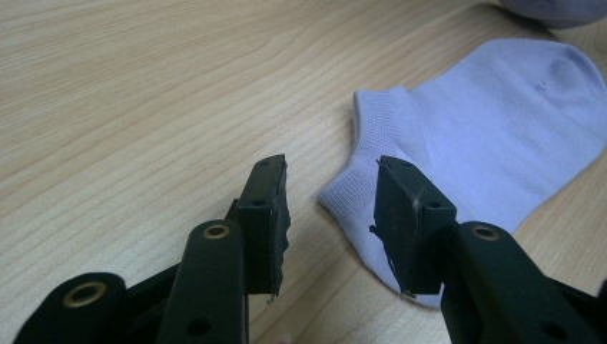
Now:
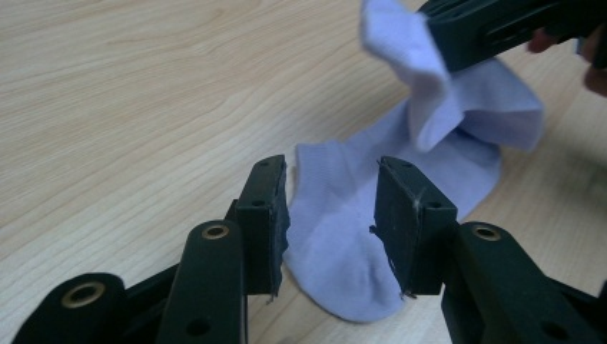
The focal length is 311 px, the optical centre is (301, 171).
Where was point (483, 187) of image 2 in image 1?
[587, 151]
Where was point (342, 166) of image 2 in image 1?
[411, 119]
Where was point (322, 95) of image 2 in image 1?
[382, 39]
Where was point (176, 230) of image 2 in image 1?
[214, 184]
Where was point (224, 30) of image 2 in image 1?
out of view
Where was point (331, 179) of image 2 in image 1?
[398, 133]
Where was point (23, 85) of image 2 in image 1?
[44, 18]
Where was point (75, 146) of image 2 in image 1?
[99, 86]
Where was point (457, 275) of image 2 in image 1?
on the gripper
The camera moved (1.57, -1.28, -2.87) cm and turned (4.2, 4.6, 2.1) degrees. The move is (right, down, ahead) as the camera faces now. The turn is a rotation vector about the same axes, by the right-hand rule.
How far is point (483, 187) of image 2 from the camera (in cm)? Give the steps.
Match in image 1: (587, 151)
Lens distortion: small
Corrected for the turn = (587, 151) rotated by (-4.2, -4.6, -2.1) degrees = (543, 165)
Shift in x = 543 - 483 = 60 px
Pixels from centre = 543 - 301 = 242 px
Depth = (focal length × move right - pixels from centre × move ahead) / shift = (311 × 1.57 - 242 × (-2.87)) / 60 = (488.27 - (-694.54)) / 60 = 1182.81 / 60 = 19.7 cm
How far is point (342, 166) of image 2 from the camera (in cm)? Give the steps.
Match in image 1: (411, 119)
Lens distortion: small
Corrected for the turn = (411, 119) rotated by (-4.2, -4.6, -2.1) degrees = (381, 140)
Shift in x = 381 - 342 = 39 px
Pixels from centre = 381 - 301 = 80 px
Depth = (focal length × move right - pixels from centre × move ahead) / shift = (311 × 1.57 - 80 × (-2.87)) / 39 = (488.27 - (-229.6)) / 39 = 717.87 / 39 = 18.4 cm
